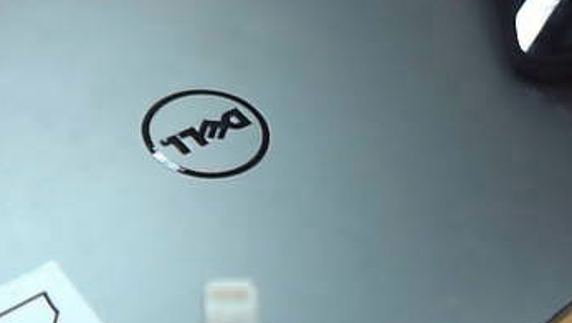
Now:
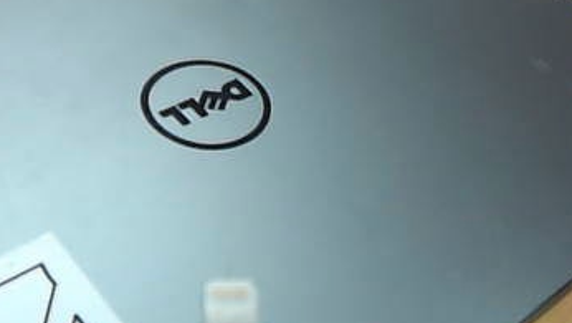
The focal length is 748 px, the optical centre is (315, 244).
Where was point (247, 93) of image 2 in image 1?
[246, 122]
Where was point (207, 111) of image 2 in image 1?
[207, 140]
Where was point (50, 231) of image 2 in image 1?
[52, 259]
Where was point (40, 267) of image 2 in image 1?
[43, 295]
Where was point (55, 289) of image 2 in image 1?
[57, 317]
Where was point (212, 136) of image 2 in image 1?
[212, 165]
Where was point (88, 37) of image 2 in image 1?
[90, 67]
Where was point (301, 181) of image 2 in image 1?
[300, 208]
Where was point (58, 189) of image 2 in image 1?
[61, 218]
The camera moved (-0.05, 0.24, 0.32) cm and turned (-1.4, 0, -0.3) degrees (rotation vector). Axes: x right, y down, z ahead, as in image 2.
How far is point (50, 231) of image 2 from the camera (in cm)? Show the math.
Same point in image 1: (52, 259)
Lens distortion: small
Corrected for the turn = (52, 259) rotated by (1.4, 0, 0.3) degrees = (52, 239)
Parallax in y = 239 - 231 = 8 px, too small to triangulate
Estimated depth ≈ 19.8 cm
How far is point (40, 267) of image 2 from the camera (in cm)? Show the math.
Same point in image 1: (43, 295)
Lens distortion: small
Corrected for the turn = (43, 295) rotated by (1.4, 0, 0.3) degrees = (43, 275)
Parallax in y = 275 - 267 = 8 px, too small to triangulate
Estimated depth ≈ 19.0 cm
